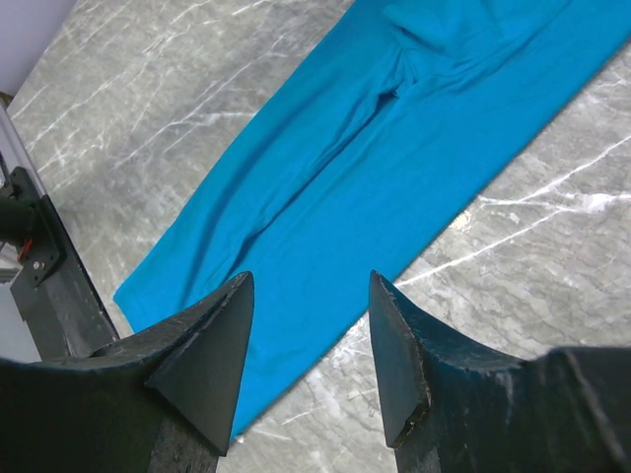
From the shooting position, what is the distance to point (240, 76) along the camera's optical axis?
0.438m

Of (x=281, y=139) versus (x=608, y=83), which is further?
(x=281, y=139)

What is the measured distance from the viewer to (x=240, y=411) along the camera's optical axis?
36.6cm

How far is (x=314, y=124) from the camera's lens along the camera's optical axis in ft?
1.232

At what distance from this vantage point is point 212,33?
0.469m

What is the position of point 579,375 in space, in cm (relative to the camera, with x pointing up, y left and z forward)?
(-1.2, -2.2, 3.2)

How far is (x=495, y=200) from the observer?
11.98 inches

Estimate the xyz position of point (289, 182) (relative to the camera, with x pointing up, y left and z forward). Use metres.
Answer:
(0.050, 0.033, 0.379)

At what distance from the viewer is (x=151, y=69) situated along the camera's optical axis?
0.507 metres

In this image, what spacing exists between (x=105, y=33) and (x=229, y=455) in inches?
23.40

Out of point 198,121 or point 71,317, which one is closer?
point 198,121

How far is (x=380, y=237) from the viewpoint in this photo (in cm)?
33.5

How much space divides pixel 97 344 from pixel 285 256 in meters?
0.277

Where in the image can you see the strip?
(374, 147)

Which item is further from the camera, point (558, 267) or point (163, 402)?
point (558, 267)

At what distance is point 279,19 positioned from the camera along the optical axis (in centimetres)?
42.7

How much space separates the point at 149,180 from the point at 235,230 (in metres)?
0.157

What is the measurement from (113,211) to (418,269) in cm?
39.3
